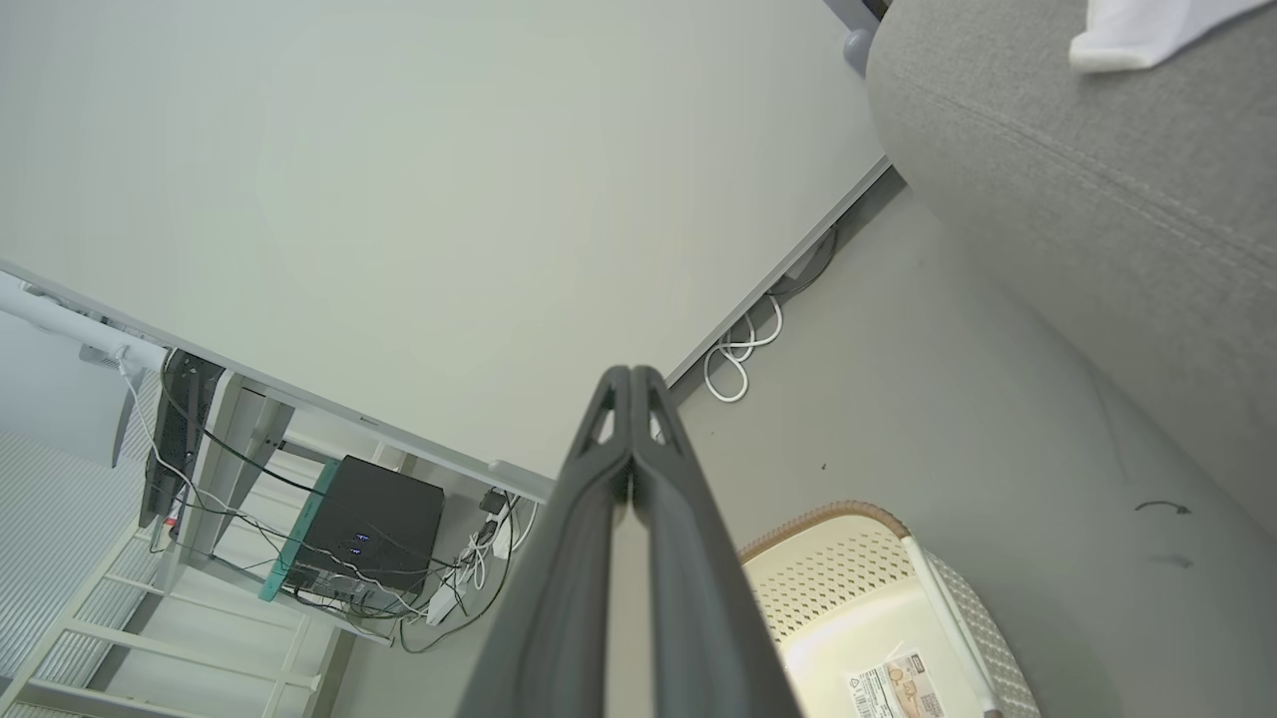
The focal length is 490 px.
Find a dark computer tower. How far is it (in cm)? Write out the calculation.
Pixel: (379, 497)
Endpoints: (347, 601), (393, 471)
Size in the image = sqrt((393 - 347)^2 + (601 - 471)^2) = 138 px
Real size ≈ 55.0 cm
Distance from the camera = focal length * real size / size in the image = 490 * 55.0 / 138 = 195.3 cm
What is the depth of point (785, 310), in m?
0.85
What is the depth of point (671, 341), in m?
0.87
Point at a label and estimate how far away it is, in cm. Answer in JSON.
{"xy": [893, 691], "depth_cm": 44.7}
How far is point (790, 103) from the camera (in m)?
0.65
